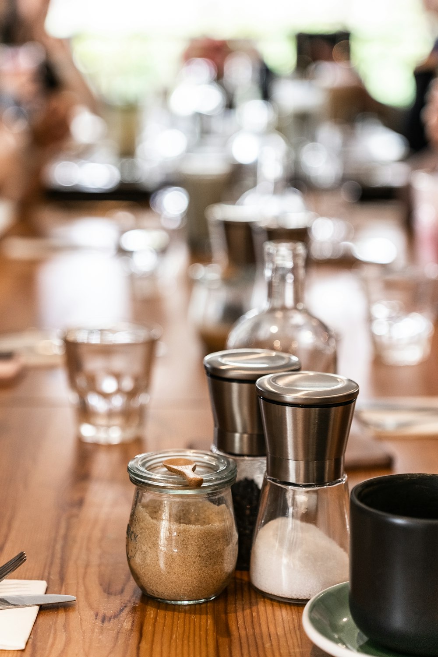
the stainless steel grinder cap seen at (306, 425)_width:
6 centimetres.
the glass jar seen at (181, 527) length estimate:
9 centimetres.
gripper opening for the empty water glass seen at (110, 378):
7 centimetres.
